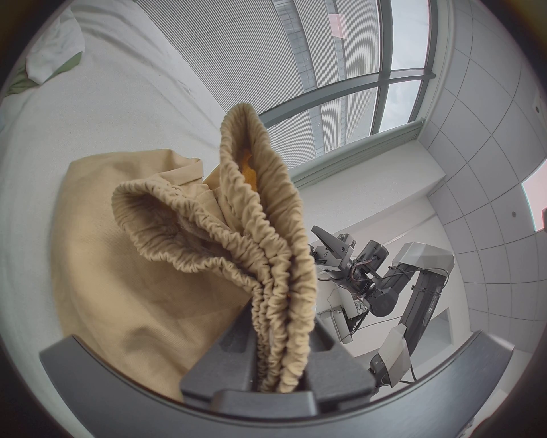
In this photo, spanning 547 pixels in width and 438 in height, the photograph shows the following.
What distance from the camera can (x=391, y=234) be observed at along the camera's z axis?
2.058 m

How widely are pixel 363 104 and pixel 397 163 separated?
1.082 m

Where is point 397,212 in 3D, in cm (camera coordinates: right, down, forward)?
(213.7, -11.9, 206.5)

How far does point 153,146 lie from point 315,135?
1.613m

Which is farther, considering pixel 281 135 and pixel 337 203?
pixel 337 203

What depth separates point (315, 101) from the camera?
3.437 ft

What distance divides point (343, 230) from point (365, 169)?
95.4cm

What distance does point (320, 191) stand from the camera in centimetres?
195.9

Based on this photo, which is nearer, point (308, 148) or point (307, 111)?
point (307, 111)

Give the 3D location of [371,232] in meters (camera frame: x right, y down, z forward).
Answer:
(1.625, 0.225, 2.165)

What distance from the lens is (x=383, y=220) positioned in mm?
2132

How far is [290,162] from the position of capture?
170.5 cm

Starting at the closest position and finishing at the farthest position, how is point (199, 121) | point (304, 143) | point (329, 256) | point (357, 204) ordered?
point (329, 256)
point (199, 121)
point (304, 143)
point (357, 204)

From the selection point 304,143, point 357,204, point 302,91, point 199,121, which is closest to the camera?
point 199,121

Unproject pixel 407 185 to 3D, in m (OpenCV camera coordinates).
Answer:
(1.910, -0.484, 1.622)

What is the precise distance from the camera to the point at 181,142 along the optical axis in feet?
0.953

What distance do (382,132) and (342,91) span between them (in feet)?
3.400

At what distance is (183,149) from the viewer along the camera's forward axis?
29.0cm

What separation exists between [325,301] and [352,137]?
2.543 meters

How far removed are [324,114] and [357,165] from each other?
0.989 metres

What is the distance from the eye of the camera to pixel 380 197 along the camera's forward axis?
1700 millimetres

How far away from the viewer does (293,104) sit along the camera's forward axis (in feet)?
3.570

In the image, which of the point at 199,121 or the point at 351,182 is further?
the point at 351,182
